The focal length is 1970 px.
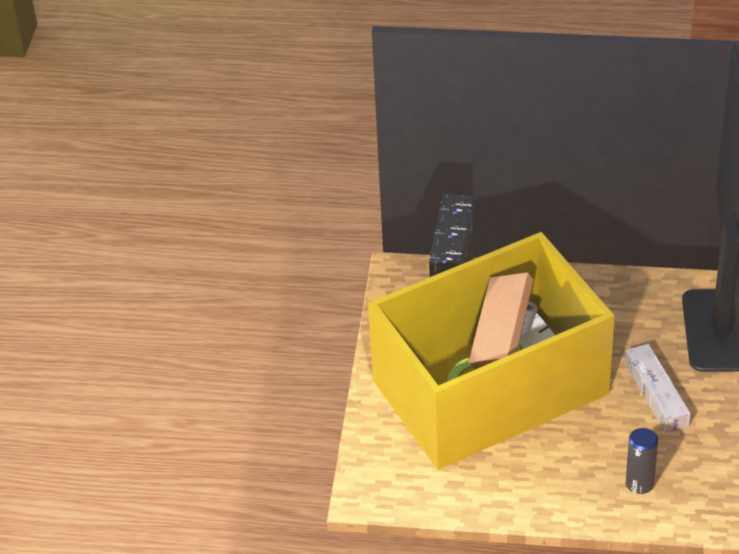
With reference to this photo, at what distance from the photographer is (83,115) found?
19.347 ft

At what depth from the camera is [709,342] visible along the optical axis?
388.7cm

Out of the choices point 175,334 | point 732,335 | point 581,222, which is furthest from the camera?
point 175,334

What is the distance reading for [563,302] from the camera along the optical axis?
12.545 ft

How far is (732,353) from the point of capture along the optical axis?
3.86 meters

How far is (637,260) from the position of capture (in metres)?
4.34

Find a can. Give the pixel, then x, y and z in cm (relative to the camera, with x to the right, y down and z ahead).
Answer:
(641, 460), at (49.3, 33.2, 356.8)

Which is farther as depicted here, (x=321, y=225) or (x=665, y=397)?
(x=321, y=225)

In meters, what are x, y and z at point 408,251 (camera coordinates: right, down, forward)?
(0.088, -0.057, 4.410)

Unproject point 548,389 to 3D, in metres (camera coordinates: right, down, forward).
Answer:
(0.336, 0.212, 3.708)

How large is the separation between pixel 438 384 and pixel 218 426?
128.3cm

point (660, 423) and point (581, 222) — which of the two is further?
point (581, 222)

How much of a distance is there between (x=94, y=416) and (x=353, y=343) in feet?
2.30

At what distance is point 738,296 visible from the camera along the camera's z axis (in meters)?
3.74

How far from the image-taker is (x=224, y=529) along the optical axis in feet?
15.68

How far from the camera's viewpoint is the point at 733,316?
3934 mm

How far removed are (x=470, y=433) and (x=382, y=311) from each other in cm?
28.6

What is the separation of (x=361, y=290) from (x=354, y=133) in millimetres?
648
